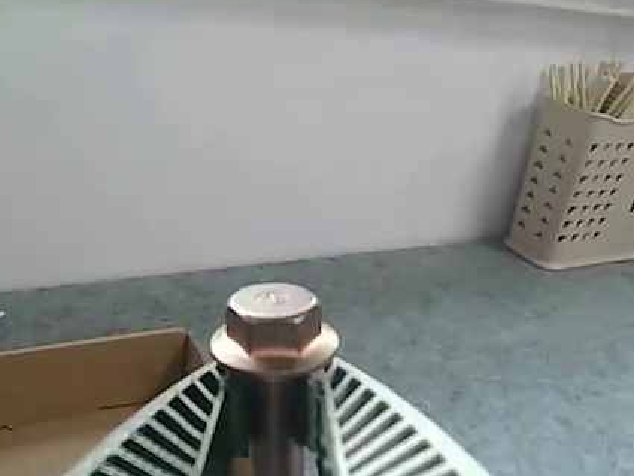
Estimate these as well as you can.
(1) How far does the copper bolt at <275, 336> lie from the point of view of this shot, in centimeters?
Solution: about 11.2 cm
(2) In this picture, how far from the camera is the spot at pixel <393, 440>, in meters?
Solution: about 0.101 m
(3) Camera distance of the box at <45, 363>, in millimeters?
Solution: about 358 mm
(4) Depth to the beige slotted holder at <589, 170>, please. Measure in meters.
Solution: about 0.618 m
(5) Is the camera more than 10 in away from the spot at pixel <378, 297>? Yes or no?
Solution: yes
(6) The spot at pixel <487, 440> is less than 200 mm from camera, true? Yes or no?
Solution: no
